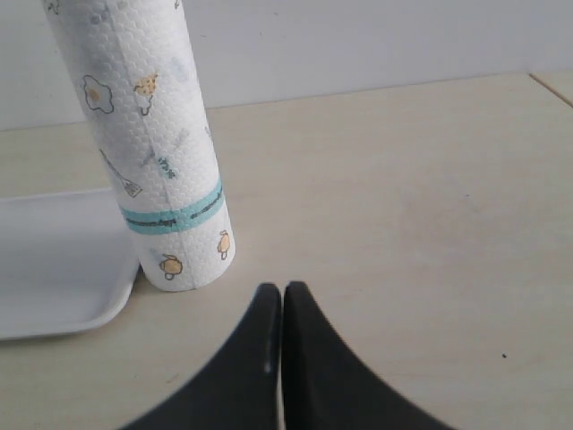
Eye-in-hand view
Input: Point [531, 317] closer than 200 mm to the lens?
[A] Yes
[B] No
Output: B
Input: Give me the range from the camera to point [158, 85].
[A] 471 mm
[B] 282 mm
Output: B
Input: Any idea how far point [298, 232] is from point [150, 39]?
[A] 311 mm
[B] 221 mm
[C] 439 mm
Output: B
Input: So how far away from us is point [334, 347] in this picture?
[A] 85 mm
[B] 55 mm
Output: A
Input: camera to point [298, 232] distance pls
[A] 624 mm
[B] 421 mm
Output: B
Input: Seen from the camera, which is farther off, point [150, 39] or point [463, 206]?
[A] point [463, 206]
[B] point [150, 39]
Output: A
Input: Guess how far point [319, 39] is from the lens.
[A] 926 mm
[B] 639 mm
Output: B
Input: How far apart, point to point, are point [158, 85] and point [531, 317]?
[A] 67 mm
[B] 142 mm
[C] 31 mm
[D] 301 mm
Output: D
